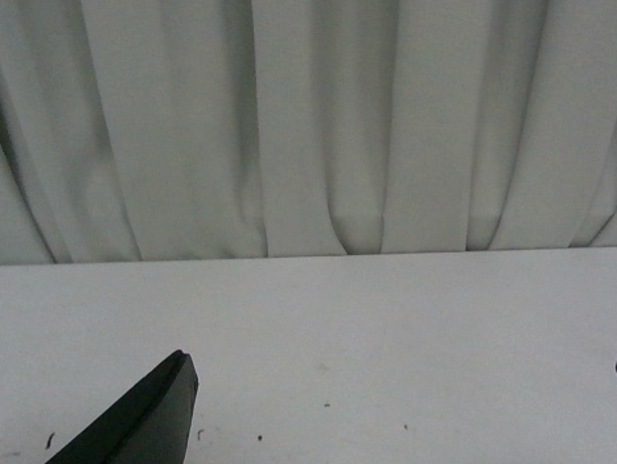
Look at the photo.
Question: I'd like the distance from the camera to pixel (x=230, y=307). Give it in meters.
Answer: 0.516 m

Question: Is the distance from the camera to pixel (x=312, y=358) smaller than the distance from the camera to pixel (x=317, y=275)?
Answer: yes

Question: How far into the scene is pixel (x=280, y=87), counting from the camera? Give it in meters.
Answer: 0.441 m

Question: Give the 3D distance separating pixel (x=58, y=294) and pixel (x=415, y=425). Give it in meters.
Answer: 0.374 m

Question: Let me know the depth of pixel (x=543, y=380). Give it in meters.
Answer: 0.426 m

